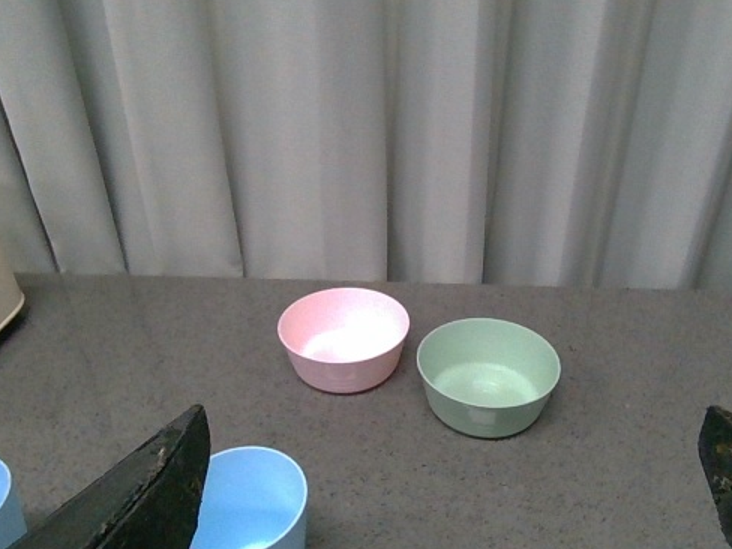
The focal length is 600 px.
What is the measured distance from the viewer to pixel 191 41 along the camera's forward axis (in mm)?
583

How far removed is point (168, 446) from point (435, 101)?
1.858 feet

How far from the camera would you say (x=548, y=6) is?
0.570 m

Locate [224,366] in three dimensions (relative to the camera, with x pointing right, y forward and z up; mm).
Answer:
(-133, 568, -87)

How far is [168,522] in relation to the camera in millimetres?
85

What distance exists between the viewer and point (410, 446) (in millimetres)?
470

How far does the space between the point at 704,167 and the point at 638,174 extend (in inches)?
2.62

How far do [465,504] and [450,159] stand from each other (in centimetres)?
35.7

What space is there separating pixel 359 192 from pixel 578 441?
337 mm

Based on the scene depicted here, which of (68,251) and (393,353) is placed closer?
(393,353)

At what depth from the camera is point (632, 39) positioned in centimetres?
58.2

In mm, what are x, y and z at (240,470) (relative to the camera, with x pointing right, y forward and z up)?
(-76, 366, -120)

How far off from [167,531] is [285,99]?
56.9 cm

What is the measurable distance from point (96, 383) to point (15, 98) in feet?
0.958

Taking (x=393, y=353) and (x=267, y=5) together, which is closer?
(x=393, y=353)

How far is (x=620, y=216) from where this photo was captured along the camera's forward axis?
2.232 feet

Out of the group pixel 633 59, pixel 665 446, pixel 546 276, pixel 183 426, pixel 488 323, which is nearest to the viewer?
pixel 183 426

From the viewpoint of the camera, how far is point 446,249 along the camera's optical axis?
686 mm

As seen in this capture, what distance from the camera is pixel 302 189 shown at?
2.161 feet

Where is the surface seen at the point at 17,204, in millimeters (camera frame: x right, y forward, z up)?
(-391, 686, 78)

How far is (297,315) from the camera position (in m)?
0.575

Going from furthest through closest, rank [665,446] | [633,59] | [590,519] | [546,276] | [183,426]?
[546,276], [633,59], [665,446], [590,519], [183,426]

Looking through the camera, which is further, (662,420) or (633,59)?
(633,59)
